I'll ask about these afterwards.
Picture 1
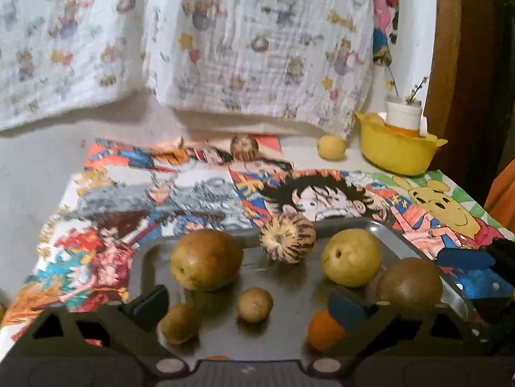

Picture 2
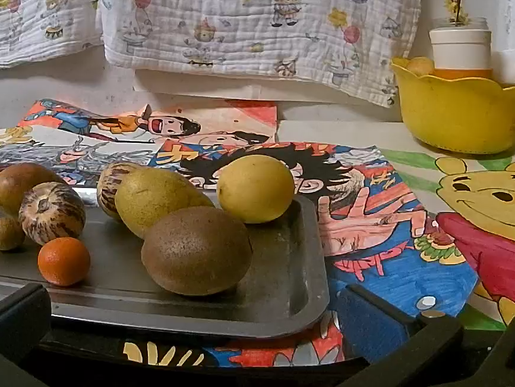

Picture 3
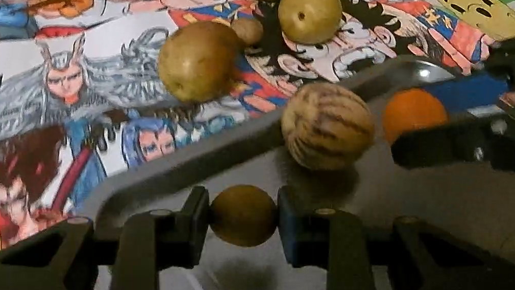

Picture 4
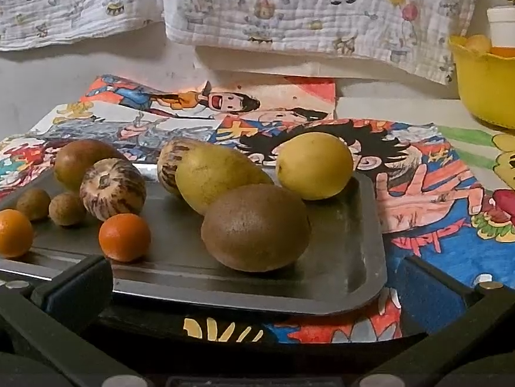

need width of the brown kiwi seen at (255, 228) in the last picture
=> I'd estimate 65 millimetres.
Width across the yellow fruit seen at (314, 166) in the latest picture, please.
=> I'd say 62 millimetres.
